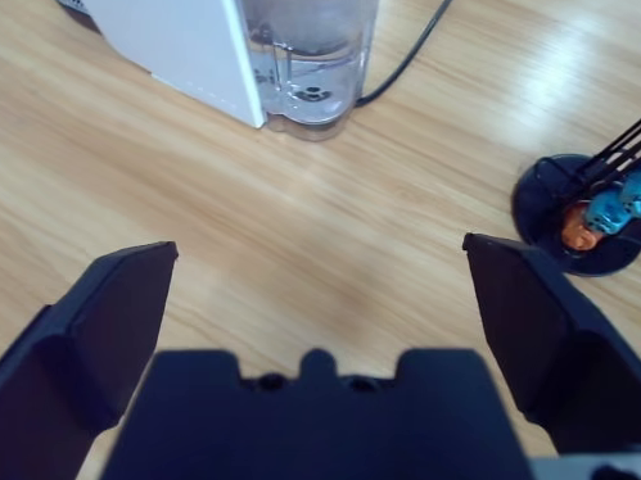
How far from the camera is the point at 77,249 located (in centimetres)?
32.1

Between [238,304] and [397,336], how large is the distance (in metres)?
0.130

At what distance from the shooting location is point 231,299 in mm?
307

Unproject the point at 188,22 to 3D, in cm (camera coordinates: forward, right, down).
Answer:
(27.2, -9.1, -15.0)

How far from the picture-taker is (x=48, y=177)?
34.4 cm

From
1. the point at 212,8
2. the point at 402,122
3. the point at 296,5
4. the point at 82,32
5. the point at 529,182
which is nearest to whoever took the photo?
the point at 296,5

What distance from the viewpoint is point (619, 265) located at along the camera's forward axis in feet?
1.007

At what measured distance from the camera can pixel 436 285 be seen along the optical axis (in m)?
0.310

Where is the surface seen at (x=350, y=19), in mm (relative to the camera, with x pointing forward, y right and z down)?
(245, 18, -137)

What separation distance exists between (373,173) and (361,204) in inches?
1.25

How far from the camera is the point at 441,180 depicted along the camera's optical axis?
0.342 m

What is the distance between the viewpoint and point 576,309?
0.074m

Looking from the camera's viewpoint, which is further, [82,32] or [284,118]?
[82,32]

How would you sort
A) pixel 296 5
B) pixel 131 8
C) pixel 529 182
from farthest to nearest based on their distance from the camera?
pixel 529 182, pixel 131 8, pixel 296 5

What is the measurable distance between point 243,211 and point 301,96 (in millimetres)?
105

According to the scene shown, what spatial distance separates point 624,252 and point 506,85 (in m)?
0.185

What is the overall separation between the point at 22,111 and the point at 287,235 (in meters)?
0.285

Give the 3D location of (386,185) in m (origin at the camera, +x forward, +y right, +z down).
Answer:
(0.341, 0.058, -0.048)

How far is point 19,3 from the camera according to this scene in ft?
1.359

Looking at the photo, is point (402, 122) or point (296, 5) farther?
point (402, 122)

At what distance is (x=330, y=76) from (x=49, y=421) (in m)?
0.270

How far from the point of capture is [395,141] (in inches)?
13.98
